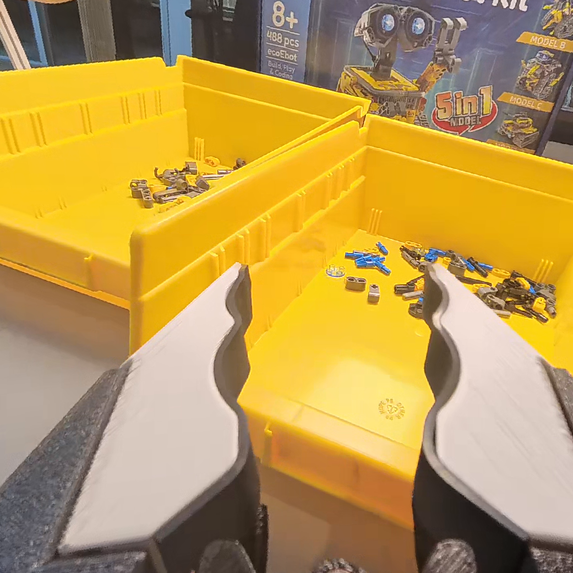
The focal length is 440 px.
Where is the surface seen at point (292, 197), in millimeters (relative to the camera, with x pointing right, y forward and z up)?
(5, 276, 53)

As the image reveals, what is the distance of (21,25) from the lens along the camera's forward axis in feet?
13.347

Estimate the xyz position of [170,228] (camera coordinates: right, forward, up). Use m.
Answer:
(-0.044, 0.182, 0.022)

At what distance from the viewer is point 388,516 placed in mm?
160

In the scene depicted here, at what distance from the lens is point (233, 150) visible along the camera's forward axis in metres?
0.509

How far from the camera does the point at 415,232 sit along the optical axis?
398 mm

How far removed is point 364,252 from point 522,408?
0.302 m

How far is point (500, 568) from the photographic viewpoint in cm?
6.0

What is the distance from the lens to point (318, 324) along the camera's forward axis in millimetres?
293

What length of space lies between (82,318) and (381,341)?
0.185m

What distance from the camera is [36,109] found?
1.187 feet

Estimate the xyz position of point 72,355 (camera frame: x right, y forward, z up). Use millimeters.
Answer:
(-115, 260, -39)

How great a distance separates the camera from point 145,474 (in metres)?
0.072

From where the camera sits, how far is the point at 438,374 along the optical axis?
0.336 ft
